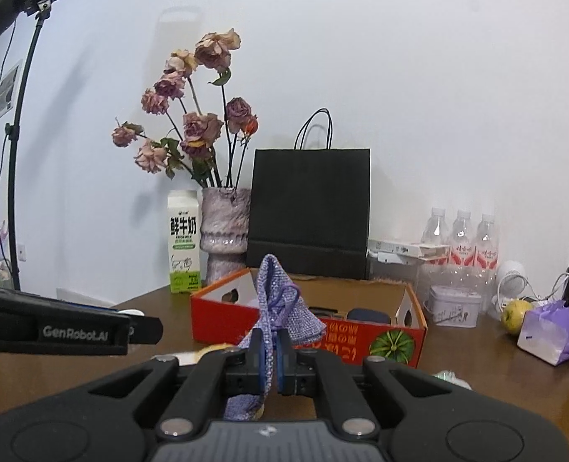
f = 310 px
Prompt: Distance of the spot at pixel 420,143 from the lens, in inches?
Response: The depth is 25.2 in.

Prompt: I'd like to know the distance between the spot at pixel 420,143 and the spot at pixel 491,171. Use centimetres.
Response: Looks like 18.1 cm.

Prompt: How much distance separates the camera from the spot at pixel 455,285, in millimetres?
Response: It's about 585 mm away.

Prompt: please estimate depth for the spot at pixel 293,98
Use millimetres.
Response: 721 mm from the camera.

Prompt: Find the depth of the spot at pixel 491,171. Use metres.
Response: The depth is 0.589 m.

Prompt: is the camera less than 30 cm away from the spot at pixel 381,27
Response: No

